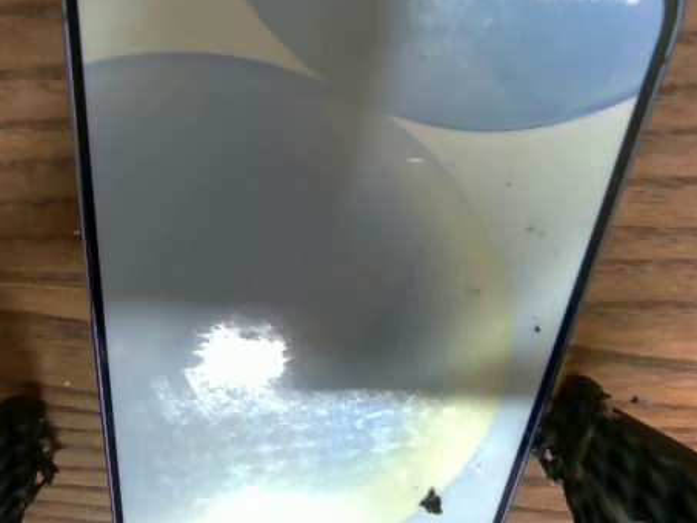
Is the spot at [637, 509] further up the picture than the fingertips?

no

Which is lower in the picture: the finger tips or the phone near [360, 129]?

the finger tips

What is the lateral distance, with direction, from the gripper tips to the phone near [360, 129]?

right by 0.012 meters

